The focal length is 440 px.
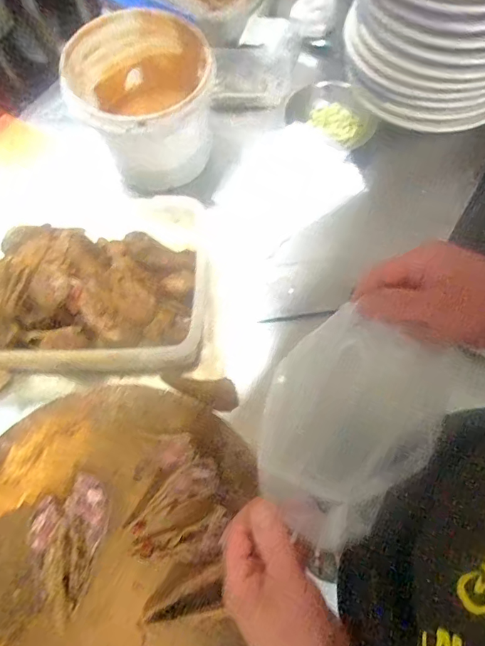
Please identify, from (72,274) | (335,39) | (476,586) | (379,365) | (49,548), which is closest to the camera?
(476,586)

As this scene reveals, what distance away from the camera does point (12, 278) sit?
621 millimetres

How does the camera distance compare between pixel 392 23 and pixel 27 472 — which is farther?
pixel 392 23

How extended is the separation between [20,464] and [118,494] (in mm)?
131

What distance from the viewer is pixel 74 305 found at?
633 millimetres

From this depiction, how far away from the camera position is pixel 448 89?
660mm

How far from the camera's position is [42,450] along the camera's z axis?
55.5 centimetres

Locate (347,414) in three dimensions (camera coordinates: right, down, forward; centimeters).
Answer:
(9.5, 8.4, 40.0)

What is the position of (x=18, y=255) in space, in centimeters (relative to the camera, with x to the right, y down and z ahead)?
(-31.7, -9.5, 64.0)

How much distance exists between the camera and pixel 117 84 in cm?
79.1

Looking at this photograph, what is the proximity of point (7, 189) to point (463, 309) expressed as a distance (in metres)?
0.810

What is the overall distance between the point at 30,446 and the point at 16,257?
263 mm

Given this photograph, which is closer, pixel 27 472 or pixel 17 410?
pixel 27 472

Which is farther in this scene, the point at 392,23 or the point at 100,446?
the point at 392,23

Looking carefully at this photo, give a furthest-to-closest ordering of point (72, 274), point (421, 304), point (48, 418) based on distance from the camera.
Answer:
1. point (72, 274)
2. point (48, 418)
3. point (421, 304)

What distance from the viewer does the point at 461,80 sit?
25.33 inches

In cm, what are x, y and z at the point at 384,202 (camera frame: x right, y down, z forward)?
(25.1, -21.1, 77.7)

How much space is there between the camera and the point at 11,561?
50.0 cm

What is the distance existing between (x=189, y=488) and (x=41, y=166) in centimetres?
66.0

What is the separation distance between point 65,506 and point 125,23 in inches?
27.64

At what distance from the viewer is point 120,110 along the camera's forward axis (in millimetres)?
828

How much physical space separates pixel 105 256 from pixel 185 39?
0.380 m

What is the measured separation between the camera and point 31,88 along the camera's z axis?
1.608m
